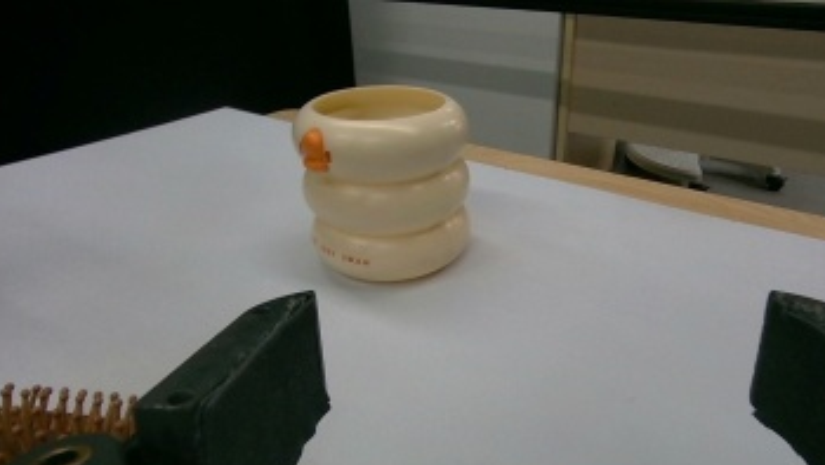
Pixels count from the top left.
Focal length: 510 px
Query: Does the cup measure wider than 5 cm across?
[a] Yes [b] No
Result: a
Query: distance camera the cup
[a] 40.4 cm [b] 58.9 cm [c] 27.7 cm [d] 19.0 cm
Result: c
